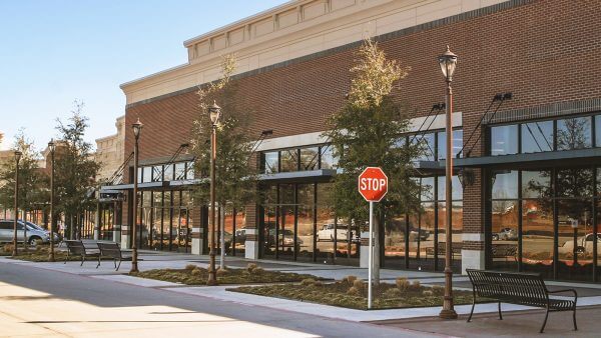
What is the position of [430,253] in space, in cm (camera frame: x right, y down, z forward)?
(463, 302, 2662)

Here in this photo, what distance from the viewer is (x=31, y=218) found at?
69.7 m

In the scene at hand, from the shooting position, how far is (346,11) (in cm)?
3120

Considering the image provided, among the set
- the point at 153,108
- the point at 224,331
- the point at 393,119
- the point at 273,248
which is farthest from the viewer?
the point at 153,108

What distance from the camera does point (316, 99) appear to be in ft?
105

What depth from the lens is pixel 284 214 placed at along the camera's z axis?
3378 cm

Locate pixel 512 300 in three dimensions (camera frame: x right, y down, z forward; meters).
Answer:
(3.83, 2.38, 13.50)

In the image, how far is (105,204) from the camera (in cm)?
5212

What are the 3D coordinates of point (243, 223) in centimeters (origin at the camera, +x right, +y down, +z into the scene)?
(-277, 267, 3656)

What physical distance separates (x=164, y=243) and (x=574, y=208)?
86.8 feet

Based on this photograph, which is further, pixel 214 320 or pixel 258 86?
pixel 258 86

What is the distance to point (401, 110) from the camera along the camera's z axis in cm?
2208

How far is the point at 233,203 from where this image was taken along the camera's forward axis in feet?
82.8

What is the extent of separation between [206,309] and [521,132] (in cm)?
1295

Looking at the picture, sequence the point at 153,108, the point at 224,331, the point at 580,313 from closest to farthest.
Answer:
the point at 224,331
the point at 580,313
the point at 153,108

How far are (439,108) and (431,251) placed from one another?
5.09 meters

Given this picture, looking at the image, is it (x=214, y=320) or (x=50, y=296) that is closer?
(x=214, y=320)

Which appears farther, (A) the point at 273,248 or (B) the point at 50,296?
(A) the point at 273,248

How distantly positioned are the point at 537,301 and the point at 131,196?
118 ft

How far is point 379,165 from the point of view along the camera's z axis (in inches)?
752

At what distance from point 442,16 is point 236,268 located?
1169cm

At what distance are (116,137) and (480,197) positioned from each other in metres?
36.1

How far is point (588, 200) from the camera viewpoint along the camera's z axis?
2202 centimetres
